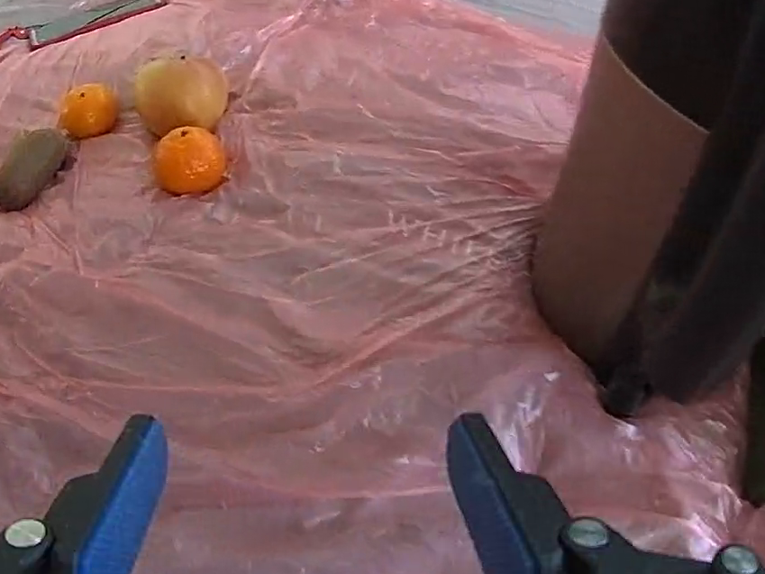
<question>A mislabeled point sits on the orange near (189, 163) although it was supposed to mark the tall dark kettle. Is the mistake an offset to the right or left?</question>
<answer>left</answer>
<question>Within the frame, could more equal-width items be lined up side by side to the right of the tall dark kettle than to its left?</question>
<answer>no</answer>
